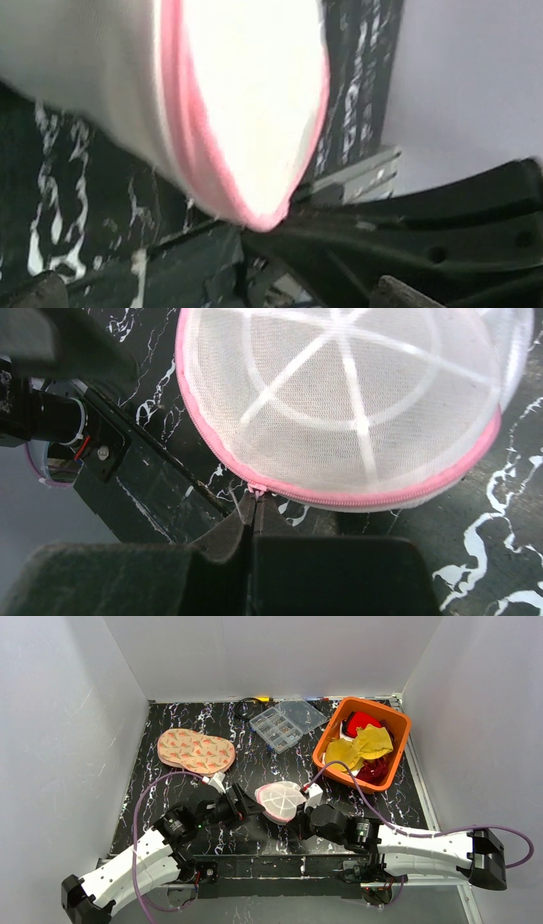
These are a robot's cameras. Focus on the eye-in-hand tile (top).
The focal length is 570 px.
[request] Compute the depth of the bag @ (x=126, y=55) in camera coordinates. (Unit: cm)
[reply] 14.6
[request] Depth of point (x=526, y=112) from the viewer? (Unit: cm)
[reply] 69.2
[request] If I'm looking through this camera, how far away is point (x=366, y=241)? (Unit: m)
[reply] 0.237
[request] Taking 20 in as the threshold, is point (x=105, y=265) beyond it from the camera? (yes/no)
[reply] no
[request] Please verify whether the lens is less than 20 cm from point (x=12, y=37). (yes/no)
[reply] yes
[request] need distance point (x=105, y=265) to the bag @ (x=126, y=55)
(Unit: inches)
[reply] 8.5
